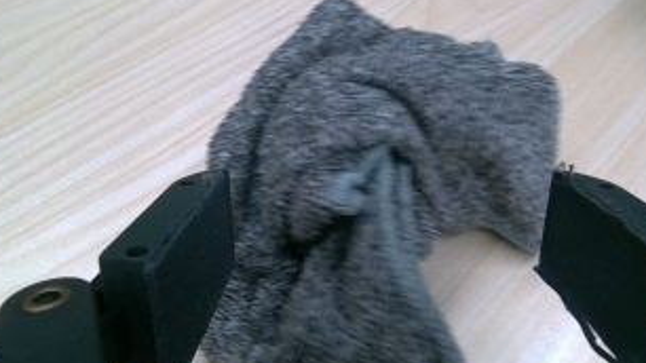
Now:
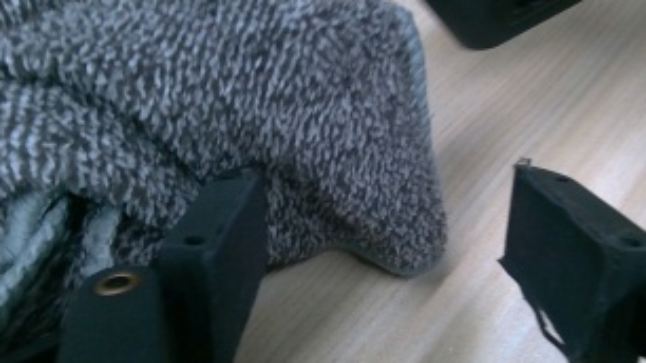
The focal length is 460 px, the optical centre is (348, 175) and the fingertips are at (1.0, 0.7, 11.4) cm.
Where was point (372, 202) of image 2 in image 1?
[533, 193]
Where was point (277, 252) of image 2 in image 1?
[454, 221]
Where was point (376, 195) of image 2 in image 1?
[536, 189]
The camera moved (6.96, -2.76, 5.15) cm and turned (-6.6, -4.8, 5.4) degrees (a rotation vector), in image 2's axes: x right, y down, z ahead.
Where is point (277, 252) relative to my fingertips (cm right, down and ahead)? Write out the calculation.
Same point in image 1: (454, 221)
Lens distortion: small
With the camera's turn undone = (454, 221) rotated by (6.6, 4.8, -5.4) degrees = (496, 156)
Disparity in x = 496 - 277 = 219 px
Pixels from centre = 496 - 348 = 148 px
Depth = (focal length * move right - pixels from centre * move ahead) / disparity = (460 * 6.96 - 148 * 5.15) / 219 = (3201.6 - 762.2) / 219 = 2439.4 / 219 = 11.1 cm
Right of the camera = (x - centre x) * depth / focal length = (277 - 348) * 11.1 / 460 = -1.7 cm
Down from the camera = (y - centre y) * depth / focal length = (252 - 175) * 11.1 / 460 = 1.9 cm
Offset = (right, down, depth) - fingertips = (-1.7, 1.9, 11.1) - (1.0, 0.7, 11.4) = (-2.7, 1.2, -0.3) cm
Between the fingers? maybe
